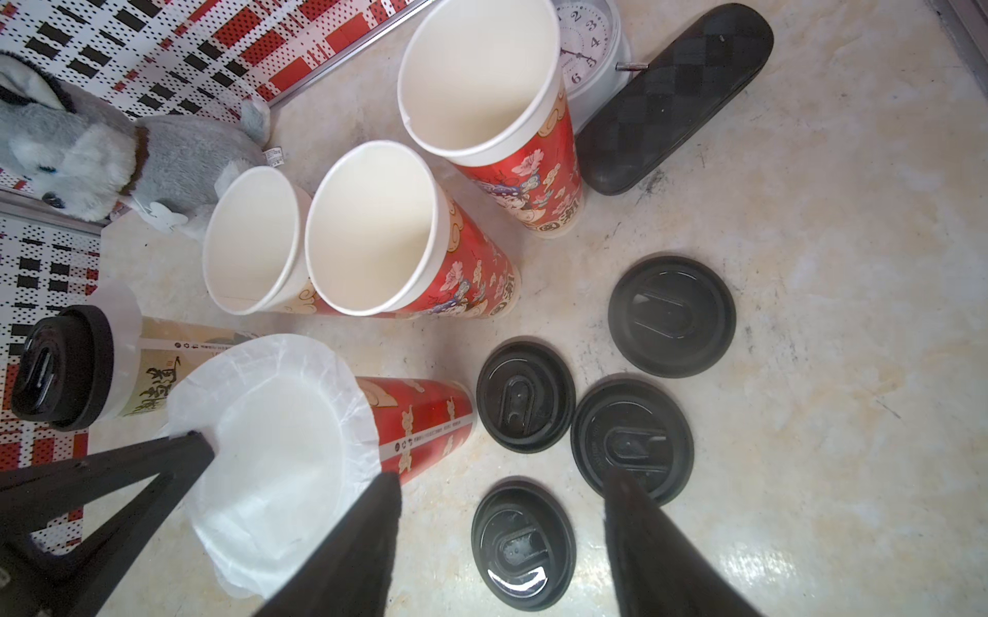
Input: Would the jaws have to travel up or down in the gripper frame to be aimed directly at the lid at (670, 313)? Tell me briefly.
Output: Shift down.
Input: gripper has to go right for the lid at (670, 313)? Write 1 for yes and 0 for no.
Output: 1
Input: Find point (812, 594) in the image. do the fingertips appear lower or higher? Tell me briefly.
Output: In the image, the fingertips appear higher than point (812, 594).
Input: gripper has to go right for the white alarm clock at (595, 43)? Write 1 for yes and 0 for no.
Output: 1
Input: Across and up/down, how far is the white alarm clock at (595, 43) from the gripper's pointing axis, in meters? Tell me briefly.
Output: It's 0.077m right and 0.139m up.
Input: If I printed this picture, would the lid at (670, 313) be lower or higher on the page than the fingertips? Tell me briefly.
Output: The lid at (670, 313) is higher in the picture.
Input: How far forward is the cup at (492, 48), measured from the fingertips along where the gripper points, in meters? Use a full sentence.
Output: The gripper's remaining advance to be level with the cup at (492, 48) is 0.166m.
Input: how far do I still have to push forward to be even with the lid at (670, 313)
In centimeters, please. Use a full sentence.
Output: The gripper's remaining advance to be level with the lid at (670, 313) is 17.0cm.
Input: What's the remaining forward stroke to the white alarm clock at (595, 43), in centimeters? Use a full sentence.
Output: Measured along the approach axis, the fingertips are short of the white alarm clock at (595, 43) by 27.9cm.
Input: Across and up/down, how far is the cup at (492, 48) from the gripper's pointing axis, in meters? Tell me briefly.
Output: Shift 0.005m left and 0.120m up.
